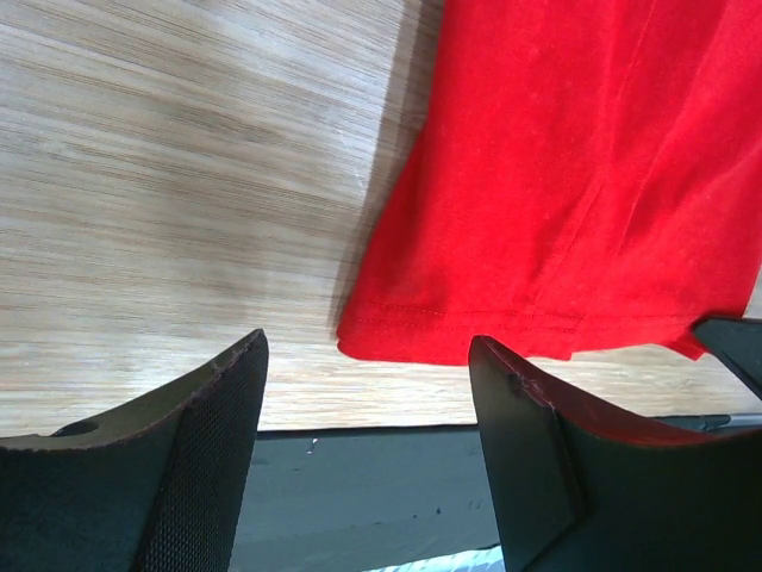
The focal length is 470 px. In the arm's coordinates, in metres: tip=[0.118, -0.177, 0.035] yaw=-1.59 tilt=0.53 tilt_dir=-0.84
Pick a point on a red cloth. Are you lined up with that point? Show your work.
Red cloth: at (575, 205)
Where the gripper would land: (347, 311)
Gap right in the picture: about 0.088 m
Gap up in the picture: about 0.031 m
Picture right, in the arm's axes = (cos(yaw), sin(yaw)) = (cos(-1.59), sin(-1.59)) = (-0.019, -1.000)
Picture up, in the arm's axes = (-sin(yaw), cos(yaw)) = (1.000, -0.019)
Move = gap right * picture right + gap up * picture up = 0.088 * (-0.019, -1.000) + 0.031 * (1.000, -0.019) = (0.029, -0.089) m
New position = tip + move = (0.118, -0.177) + (0.029, -0.089) = (0.147, -0.266) m
Length of the move = sqrt(0.029^2 + (-0.089)^2) = 0.094 m
Lined up (within 0.02 m)? 0.094 >= 0.02, so no
